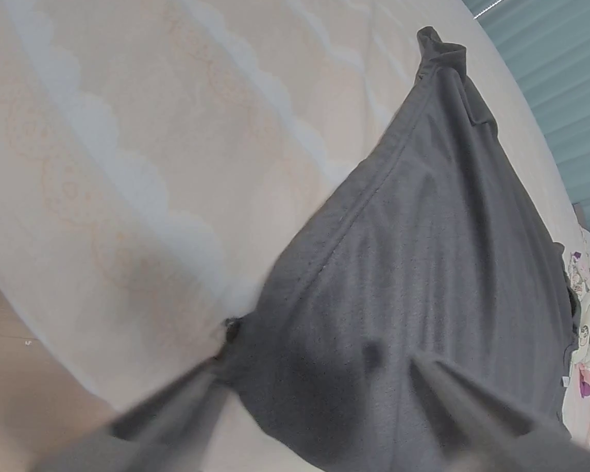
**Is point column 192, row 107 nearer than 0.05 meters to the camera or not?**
No.

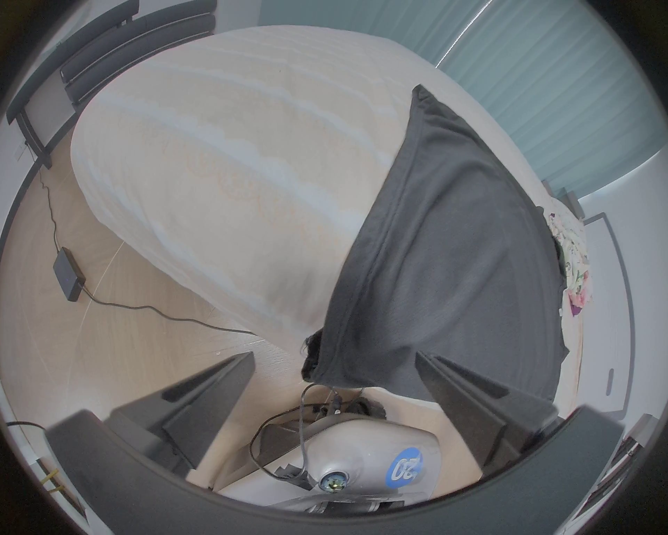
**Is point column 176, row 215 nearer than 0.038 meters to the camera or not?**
No.

